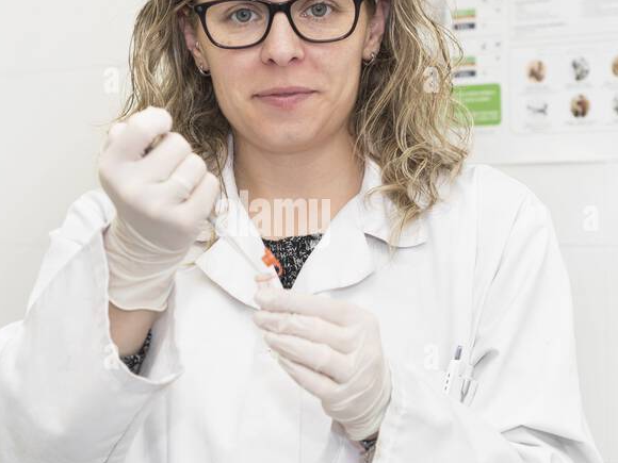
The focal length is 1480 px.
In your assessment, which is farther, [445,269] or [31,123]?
[31,123]

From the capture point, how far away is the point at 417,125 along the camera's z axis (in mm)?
1543

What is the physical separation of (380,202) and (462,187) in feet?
0.30

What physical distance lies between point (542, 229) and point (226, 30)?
368mm

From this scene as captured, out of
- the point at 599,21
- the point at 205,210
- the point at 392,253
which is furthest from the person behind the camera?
the point at 599,21

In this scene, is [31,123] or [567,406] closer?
[567,406]

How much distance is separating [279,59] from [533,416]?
0.41 m

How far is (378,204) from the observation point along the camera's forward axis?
150cm

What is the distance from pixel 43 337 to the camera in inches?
51.9

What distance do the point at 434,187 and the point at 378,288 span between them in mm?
120

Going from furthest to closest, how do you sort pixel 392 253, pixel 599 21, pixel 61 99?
pixel 61 99
pixel 599 21
pixel 392 253

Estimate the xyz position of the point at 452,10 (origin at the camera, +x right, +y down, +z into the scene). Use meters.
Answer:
(0.20, -0.31, 2.12)

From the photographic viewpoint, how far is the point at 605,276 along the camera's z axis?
1.98 m

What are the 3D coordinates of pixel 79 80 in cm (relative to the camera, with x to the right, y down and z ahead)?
(-39, -26, 254)

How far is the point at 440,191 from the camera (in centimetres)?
152

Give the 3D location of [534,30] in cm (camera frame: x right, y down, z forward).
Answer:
(31, -27, 204)

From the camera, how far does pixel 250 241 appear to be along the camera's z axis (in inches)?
58.0

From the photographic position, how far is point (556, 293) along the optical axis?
1442 mm

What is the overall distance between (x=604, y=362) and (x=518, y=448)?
2.17 ft

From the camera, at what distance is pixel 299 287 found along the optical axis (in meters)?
1.45

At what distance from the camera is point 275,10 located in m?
1.42

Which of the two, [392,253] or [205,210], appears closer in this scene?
[205,210]

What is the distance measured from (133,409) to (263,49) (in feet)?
1.18
